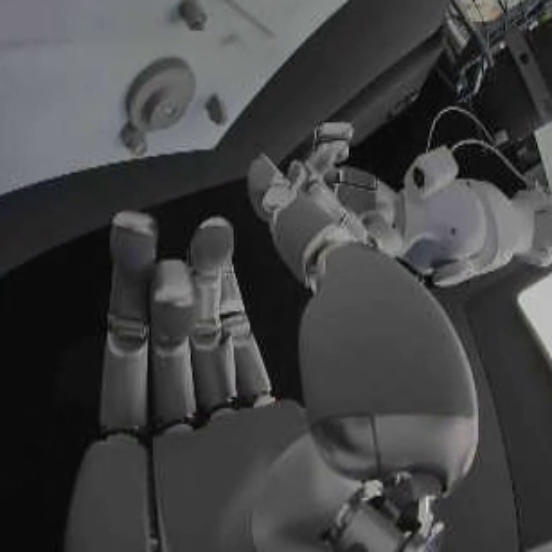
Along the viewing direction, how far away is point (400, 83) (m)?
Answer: 0.767 metres
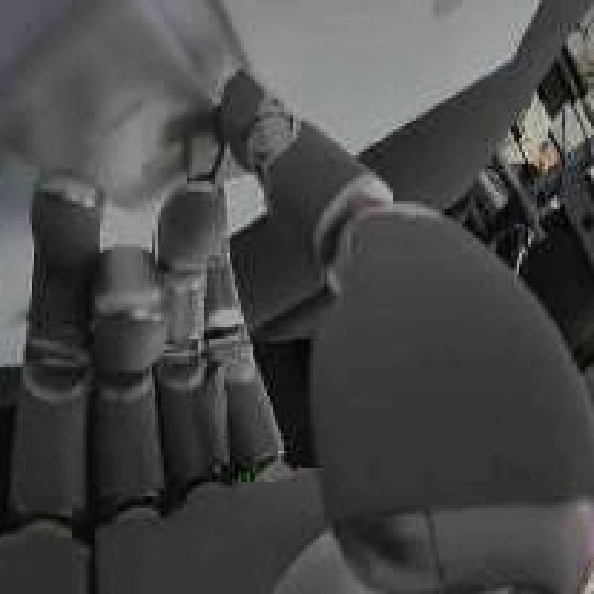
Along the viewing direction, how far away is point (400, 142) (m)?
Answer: 0.253 metres
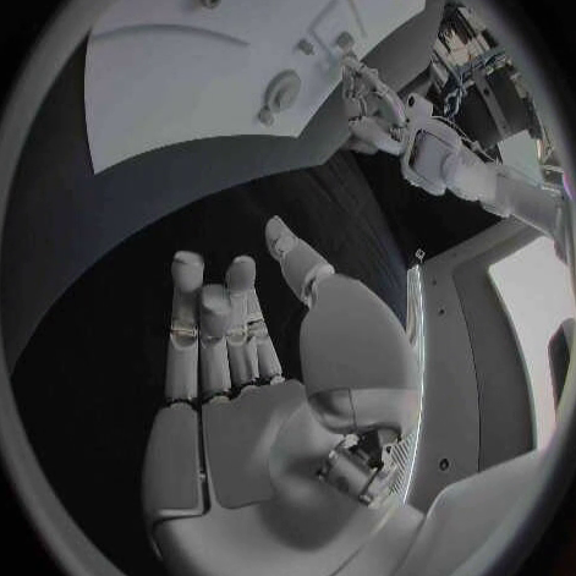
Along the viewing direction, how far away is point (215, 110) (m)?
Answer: 0.140 metres
